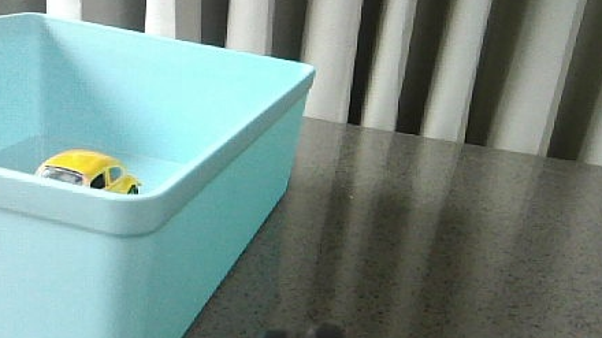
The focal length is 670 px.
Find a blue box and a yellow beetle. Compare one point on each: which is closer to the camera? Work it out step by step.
Blue box: pixel (41, 301), depth: about 24.7 cm
Yellow beetle: pixel (89, 171), depth: about 40.3 cm
Depths: 24.7 < 40.3
Closer to the camera: blue box
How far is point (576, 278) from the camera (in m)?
0.469
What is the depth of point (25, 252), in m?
0.238
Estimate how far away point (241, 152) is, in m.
0.334
